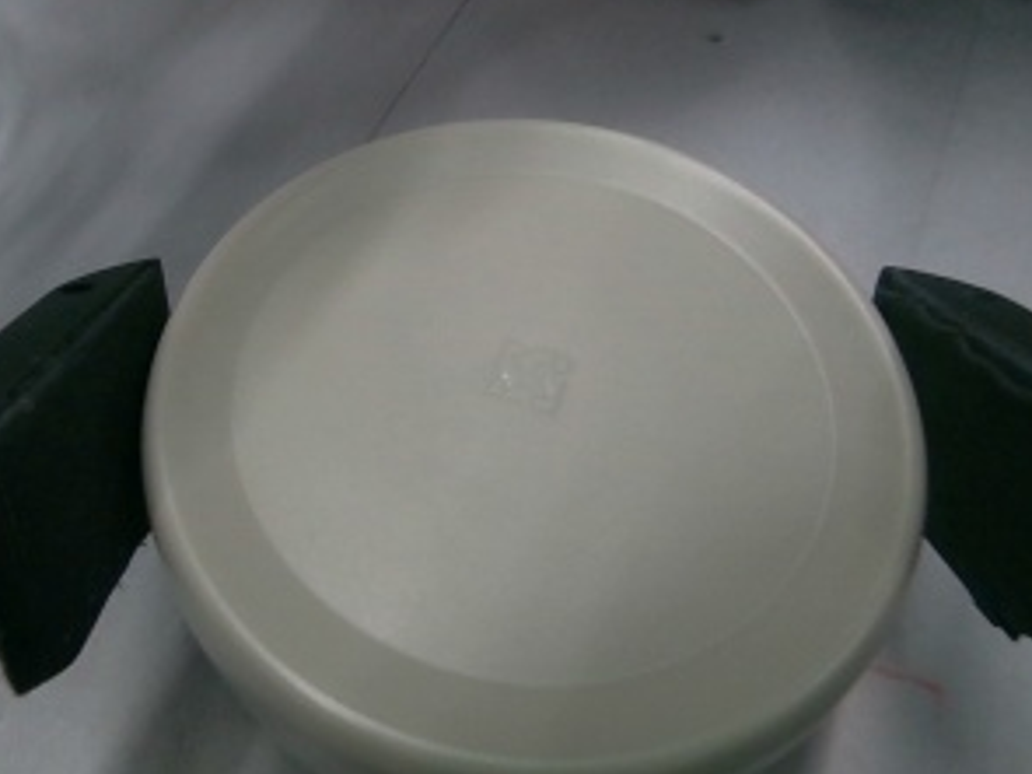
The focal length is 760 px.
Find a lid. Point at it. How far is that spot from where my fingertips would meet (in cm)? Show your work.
Where the fingertips would meet: at (502, 338), depth ≈ 10.8 cm
Lid: at (533, 443), depth ≈ 7.5 cm
Ahead = object depth − fingertip depth = 7.5 − 10.8 = -3.3 cm
Right of the fingertips ≈ 0.2 cm
Down from the fingertips ≈ 1.2 cm
Straight-line distance = √(ahead² + right² + down²) = √((-3.3)² + 0.2² + 1.2²) = 3.5 cm
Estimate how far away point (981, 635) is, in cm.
9.9
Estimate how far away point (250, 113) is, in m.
0.134
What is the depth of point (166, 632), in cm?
9.9
